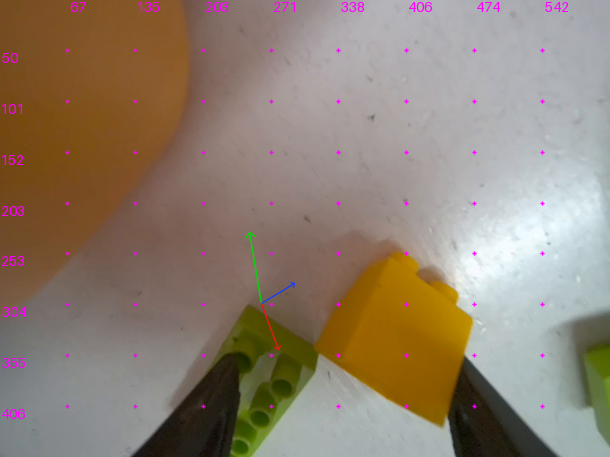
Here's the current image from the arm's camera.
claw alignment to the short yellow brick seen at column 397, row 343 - right 1.7 cm / up 2.1 cm
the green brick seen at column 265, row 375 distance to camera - 10.3 cm
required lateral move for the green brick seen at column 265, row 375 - left
